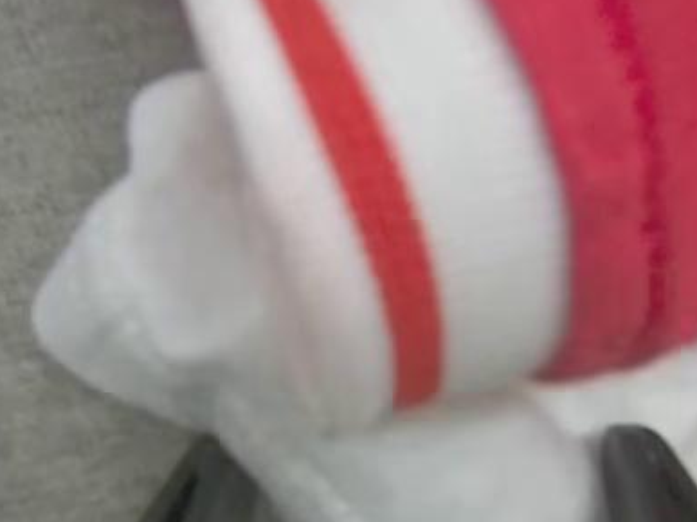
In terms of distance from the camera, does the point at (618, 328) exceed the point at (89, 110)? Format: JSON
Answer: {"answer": false}
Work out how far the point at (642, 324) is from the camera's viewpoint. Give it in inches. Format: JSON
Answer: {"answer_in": 2.3}
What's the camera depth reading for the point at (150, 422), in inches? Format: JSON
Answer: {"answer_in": 3.8}
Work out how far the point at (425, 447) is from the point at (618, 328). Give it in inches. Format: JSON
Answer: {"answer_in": 1.3}
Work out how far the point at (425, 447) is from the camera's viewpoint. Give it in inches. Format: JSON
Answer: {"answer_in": 3.4}
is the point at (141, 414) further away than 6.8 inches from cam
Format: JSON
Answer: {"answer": false}
